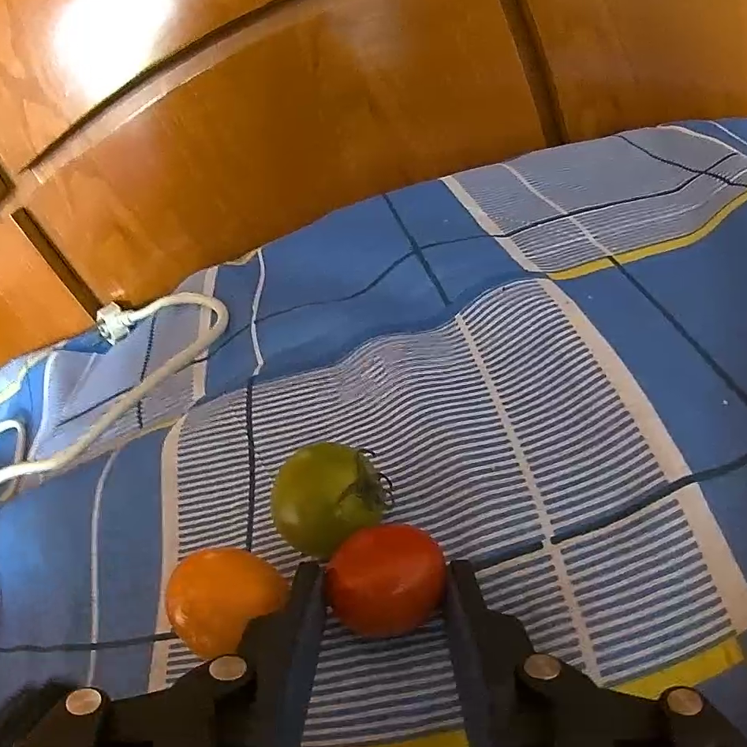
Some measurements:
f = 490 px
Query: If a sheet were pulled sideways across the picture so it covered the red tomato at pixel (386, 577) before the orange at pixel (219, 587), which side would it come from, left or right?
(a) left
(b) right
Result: b
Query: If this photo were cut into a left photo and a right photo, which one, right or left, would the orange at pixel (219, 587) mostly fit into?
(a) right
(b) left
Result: b
